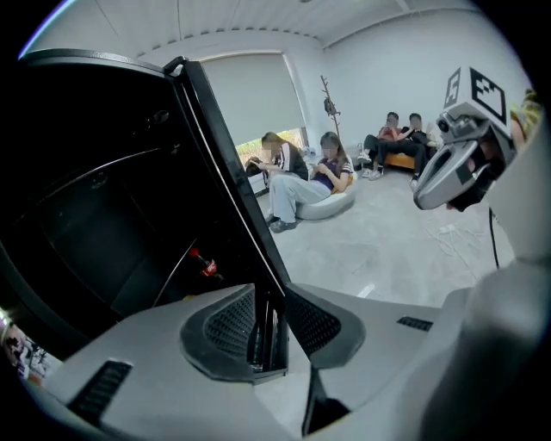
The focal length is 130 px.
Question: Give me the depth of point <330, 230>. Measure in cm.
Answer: The camera is 109.5 cm from point <330, 230>.

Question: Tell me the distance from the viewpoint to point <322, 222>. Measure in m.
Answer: Looks like 1.212 m.

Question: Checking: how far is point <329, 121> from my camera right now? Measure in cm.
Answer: Roughly 200.5 cm from the viewpoint.

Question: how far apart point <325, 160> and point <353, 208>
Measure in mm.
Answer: I'd say 589 mm.

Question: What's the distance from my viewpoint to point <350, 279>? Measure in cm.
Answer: 69.7 cm, roughly.

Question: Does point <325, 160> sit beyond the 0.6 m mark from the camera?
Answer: yes

